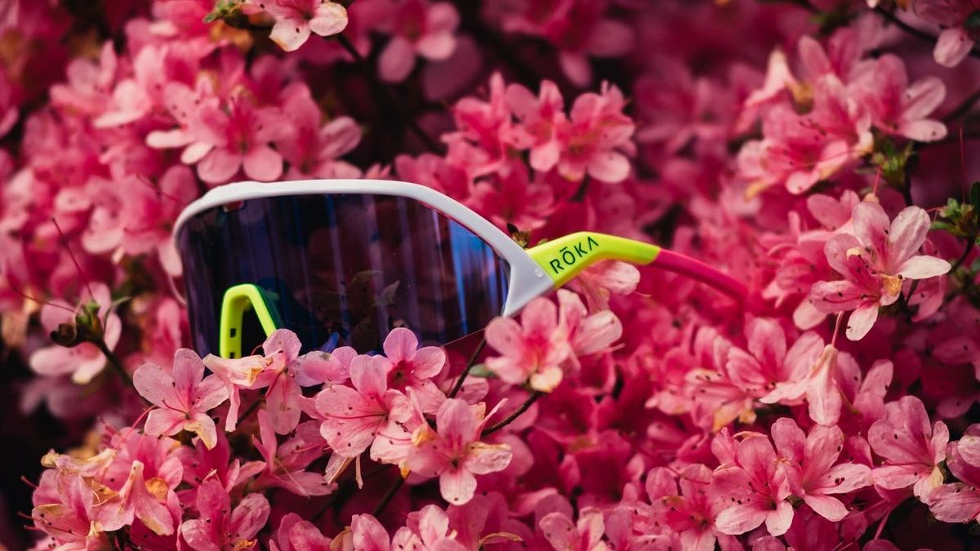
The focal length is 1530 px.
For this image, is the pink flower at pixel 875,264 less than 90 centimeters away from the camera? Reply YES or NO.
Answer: YES
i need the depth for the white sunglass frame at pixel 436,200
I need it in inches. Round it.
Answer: 20
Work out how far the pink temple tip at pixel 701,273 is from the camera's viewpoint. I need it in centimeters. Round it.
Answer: 53
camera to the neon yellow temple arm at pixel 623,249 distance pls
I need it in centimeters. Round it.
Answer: 51
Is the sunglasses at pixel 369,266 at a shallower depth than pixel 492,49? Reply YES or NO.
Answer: YES
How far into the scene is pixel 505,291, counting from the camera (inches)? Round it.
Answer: 20
